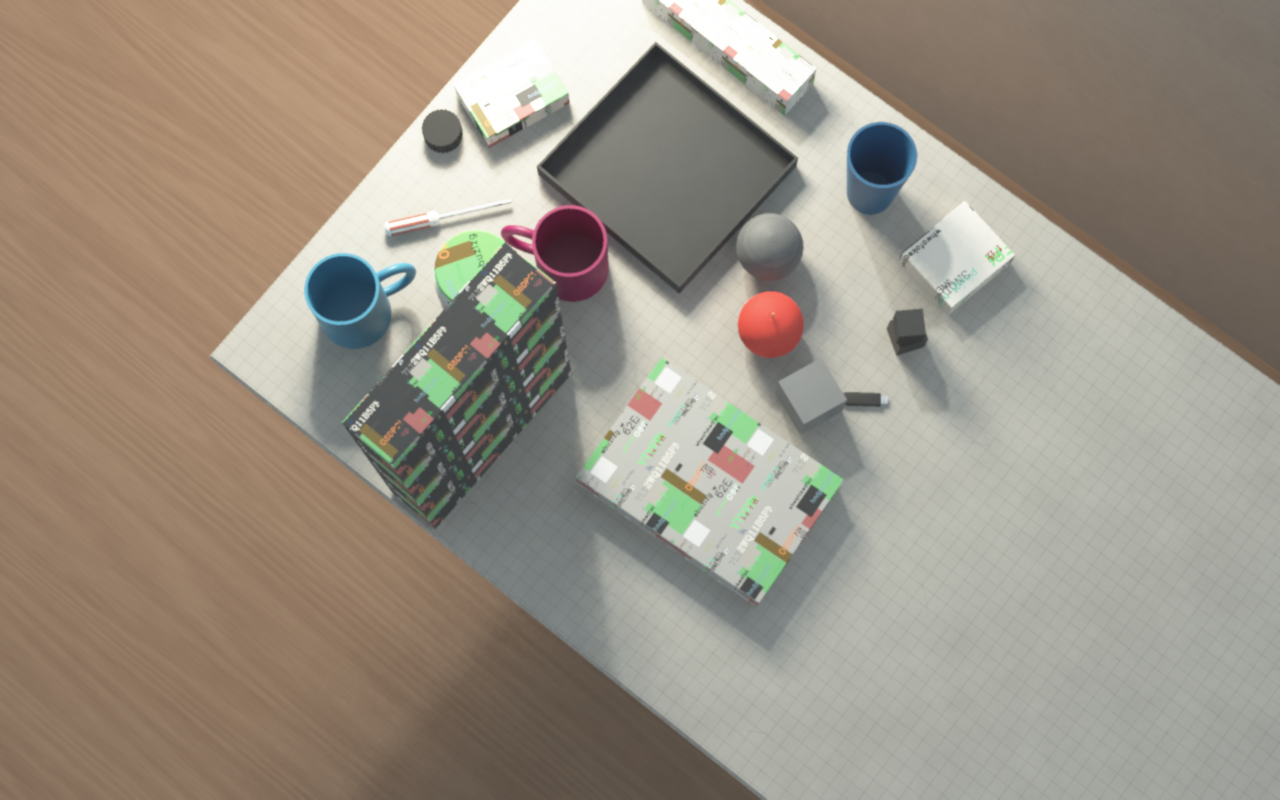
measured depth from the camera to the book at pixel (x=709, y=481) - 1.81 m
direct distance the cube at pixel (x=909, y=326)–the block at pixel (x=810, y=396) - 0.12 m
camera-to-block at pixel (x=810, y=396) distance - 1.81 m
